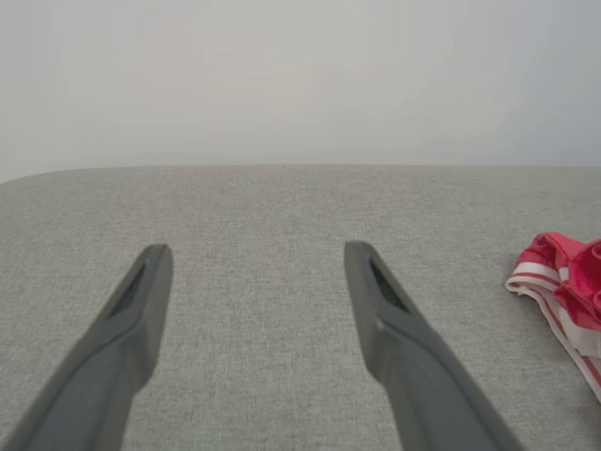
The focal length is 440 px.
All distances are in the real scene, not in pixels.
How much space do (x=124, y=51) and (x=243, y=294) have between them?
1.298 ft

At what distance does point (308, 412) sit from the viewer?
0.228m

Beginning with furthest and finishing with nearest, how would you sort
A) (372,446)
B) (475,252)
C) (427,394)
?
(475,252) > (372,446) > (427,394)

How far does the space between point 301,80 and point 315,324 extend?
38.8cm

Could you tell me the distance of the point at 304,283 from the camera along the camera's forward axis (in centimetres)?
29.6

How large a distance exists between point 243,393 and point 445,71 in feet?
1.666

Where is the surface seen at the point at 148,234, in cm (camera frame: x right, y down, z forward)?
(-12.1, 0.8, 33.8)

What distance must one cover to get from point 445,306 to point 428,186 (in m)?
0.151

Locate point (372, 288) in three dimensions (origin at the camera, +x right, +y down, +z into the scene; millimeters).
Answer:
(14, 13, 93)

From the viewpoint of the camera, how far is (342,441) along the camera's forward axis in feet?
0.714

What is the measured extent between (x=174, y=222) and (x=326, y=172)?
155 mm

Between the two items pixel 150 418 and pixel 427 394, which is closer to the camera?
pixel 427 394

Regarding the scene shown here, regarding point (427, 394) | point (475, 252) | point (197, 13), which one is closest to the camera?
point (427, 394)

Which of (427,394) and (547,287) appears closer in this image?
(427,394)

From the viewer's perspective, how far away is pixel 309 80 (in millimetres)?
565

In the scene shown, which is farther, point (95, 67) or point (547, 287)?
point (95, 67)

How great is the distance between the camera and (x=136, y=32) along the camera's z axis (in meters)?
0.505

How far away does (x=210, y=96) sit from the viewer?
22.15 inches

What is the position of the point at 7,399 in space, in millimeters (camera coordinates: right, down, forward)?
(-155, 93, 225)

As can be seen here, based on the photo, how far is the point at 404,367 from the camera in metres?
0.080

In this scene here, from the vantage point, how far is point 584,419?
0.748 feet

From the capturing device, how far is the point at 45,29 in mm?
490

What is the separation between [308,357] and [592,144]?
642mm
